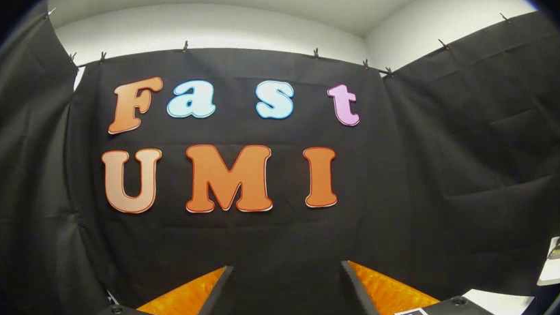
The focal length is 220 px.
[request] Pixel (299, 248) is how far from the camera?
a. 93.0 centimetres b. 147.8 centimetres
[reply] a
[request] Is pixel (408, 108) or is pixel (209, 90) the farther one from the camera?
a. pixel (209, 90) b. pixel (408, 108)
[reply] b
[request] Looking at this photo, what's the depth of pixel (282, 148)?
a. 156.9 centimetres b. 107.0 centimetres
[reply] b
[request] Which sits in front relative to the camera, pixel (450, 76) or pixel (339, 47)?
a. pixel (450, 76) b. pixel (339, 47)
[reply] a
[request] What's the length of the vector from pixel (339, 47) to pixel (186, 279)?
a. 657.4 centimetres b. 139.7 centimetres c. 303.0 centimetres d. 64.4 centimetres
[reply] c
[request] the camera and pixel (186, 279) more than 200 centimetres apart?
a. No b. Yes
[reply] a
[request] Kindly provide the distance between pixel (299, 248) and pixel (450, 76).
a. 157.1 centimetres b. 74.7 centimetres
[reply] a
